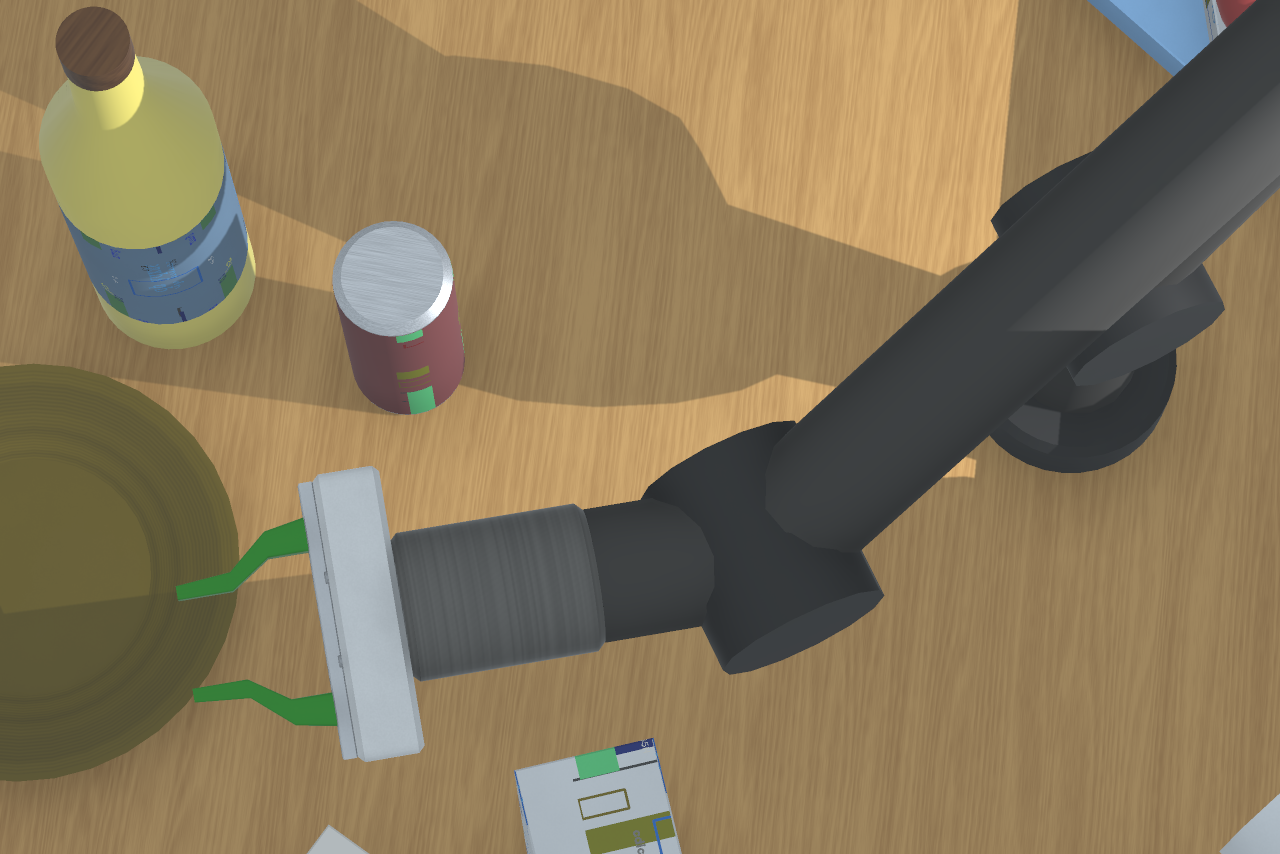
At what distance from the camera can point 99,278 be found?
1.827m

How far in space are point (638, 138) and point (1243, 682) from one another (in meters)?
0.384

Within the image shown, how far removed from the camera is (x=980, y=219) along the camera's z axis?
75.58 inches

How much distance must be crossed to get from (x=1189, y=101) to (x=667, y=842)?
0.366 meters

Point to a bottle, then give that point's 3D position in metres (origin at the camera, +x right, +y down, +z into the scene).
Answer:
[144,188], at (-0.210, -0.101, 1.709)

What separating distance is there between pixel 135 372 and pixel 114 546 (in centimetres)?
8.6

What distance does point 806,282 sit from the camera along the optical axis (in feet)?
6.270

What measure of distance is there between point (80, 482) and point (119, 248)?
6.43 inches

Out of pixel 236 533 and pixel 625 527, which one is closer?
pixel 625 527

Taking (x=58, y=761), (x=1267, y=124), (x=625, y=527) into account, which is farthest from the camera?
(x=58, y=761)

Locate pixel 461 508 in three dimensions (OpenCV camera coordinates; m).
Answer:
(-0.083, 0.038, 1.881)

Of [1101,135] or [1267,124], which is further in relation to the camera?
[1101,135]

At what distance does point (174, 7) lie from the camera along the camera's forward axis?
6.394 feet

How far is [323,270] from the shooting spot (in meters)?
1.913

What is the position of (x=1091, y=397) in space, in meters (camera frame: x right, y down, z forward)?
(0.205, -0.013, 1.833)

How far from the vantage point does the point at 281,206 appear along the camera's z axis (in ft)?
6.304

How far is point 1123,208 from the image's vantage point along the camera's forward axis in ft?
5.059

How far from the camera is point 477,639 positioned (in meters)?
1.611
